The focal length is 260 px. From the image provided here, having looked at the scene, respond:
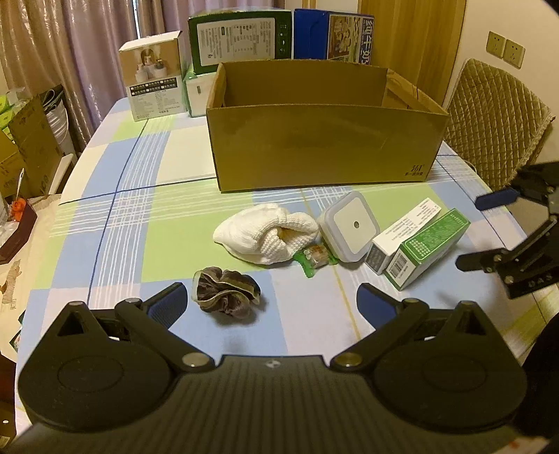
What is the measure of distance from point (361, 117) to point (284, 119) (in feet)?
0.308

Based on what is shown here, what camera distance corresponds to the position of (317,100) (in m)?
0.470

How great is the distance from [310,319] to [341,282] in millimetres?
54

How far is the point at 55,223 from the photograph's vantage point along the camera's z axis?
31.4 cm

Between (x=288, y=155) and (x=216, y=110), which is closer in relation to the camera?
(x=216, y=110)

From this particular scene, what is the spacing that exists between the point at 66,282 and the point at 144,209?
154mm

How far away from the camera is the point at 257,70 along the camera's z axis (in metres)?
0.412

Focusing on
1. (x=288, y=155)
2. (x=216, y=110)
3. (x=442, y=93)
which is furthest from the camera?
(x=442, y=93)

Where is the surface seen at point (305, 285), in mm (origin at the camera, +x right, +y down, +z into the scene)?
(32, 65, 266)

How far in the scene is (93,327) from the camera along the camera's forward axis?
0.211ft

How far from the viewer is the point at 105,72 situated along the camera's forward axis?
1079 millimetres

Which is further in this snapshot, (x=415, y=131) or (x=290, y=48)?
(x=290, y=48)

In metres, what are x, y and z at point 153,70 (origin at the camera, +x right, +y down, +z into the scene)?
(-0.252, -0.318, 0.432)

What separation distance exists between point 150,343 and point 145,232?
0.279 m

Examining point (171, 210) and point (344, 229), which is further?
point (171, 210)

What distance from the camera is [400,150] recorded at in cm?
33.0

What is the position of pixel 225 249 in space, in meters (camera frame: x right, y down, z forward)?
(-0.057, 0.031, 0.296)

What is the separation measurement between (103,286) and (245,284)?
0.601 ft

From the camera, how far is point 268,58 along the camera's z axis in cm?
45.2

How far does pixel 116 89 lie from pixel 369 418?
1.709 m

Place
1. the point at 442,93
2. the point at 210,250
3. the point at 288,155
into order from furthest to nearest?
1. the point at 442,93
2. the point at 288,155
3. the point at 210,250

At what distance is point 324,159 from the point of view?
0.330 m

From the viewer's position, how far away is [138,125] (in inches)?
19.55
